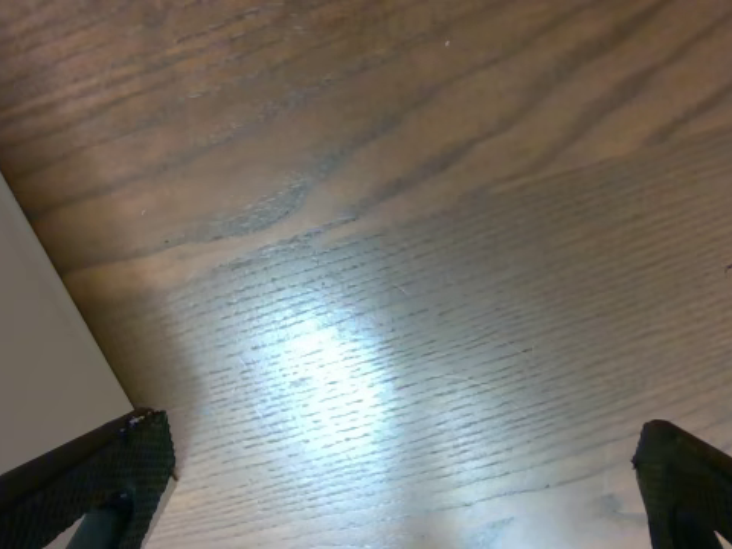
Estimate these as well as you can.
Input: the surface at 470,186 or the surface at 234,333 nearer to camera
Output: It's the surface at 470,186.
Input: distance camera the surface at 410,105
Output: 19.2 centimetres or so.
Input: Where along the depth axis is the surface at 593,34, counting from the camera?
Output: It's 17.9 centimetres away.
Input: What depth would a depth sensor at the camera report for the surface at 565,349?
Output: That's 22.8 centimetres.
Input: How far is the surface at 683,278 from where the picture was taken?
Output: 21.2 centimetres, roughly.
